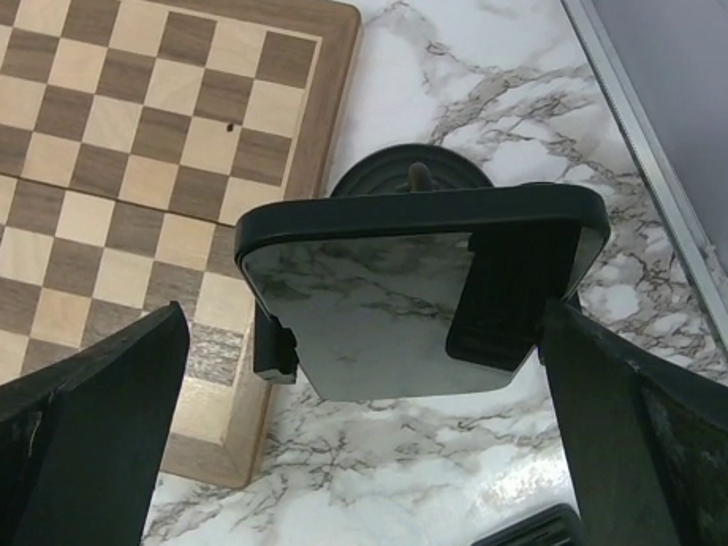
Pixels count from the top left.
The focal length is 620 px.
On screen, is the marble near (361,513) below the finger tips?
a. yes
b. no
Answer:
a
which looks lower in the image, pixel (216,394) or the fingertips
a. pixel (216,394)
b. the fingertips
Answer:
a
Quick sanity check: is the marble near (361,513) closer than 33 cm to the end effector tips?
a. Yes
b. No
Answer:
a
